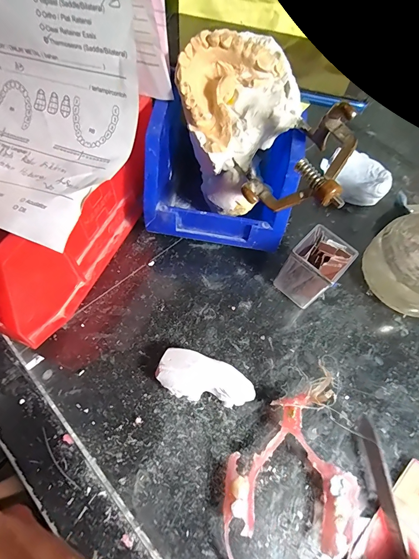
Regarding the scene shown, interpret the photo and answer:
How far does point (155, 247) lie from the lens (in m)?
0.256

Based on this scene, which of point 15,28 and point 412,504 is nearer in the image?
point 15,28

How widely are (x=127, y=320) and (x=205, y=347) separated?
0.060 meters

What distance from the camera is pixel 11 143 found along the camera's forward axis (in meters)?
0.182

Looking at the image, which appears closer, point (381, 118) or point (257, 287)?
point (257, 287)

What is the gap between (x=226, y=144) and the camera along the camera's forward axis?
197 millimetres

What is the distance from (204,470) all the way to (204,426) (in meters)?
0.024

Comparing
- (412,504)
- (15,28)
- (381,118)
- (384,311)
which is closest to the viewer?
(15,28)

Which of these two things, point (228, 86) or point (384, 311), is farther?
point (384, 311)

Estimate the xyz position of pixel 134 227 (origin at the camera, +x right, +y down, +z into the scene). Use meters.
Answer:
(-0.063, -0.043, 0.258)

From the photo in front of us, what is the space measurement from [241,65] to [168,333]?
182 millimetres

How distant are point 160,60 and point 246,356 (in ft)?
0.633

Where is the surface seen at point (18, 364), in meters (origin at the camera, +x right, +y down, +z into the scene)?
(-0.128, 0.057, 0.207)

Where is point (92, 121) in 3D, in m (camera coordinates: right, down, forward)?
(-0.065, -0.088, 0.171)

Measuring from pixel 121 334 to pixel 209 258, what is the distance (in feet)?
0.302

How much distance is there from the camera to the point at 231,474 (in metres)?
0.173

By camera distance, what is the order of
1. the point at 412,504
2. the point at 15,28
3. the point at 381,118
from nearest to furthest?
1. the point at 15,28
2. the point at 412,504
3. the point at 381,118

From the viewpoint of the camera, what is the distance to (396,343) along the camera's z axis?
0.762 feet

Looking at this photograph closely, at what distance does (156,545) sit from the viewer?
6.67 inches

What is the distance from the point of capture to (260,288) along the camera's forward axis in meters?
0.246

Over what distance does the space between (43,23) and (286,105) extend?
0.135 m

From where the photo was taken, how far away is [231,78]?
0.190 m

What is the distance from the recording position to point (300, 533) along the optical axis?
17.4 centimetres
